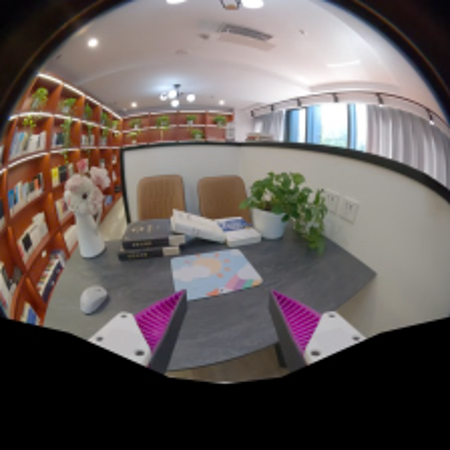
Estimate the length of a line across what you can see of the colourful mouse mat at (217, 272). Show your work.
Physical size ≈ 26.2 cm
Endpoints: (172, 280), (254, 267)
Size in pixels = sqrt((254 - 172)^2 + (280 - 267)^2) = 83 px
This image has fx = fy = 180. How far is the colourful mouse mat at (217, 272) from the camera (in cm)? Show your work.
Distance from the camera = focal length * physical size / size in pixels = 180 * 26.2 / 83 = 56.8 cm
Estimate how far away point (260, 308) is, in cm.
40.9
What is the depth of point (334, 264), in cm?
56.9
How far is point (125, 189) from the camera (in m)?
1.418
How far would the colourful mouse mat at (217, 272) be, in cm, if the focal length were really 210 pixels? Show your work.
Distance from the camera = focal length * physical size / size in pixels = 210 * 26.2 / 83 = 66.3 cm
